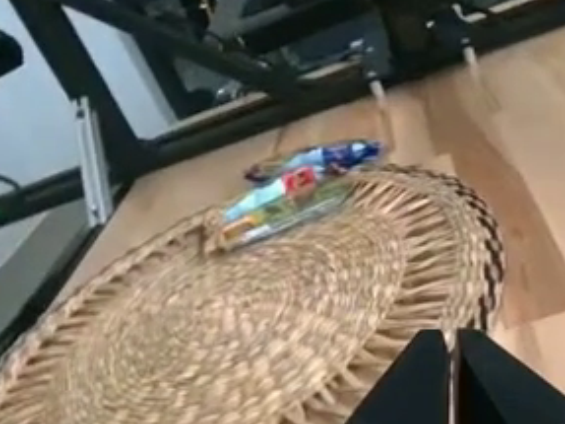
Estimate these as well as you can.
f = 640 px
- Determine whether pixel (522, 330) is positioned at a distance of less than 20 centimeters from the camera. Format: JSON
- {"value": false}
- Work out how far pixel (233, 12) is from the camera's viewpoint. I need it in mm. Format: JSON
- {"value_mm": 1228}
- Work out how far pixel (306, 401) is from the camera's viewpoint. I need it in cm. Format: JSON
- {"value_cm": 32.2}
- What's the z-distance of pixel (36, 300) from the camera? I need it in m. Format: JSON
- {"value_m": 0.595}
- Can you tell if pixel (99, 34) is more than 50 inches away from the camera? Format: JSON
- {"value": false}
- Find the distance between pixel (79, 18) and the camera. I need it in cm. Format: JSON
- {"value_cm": 74.9}
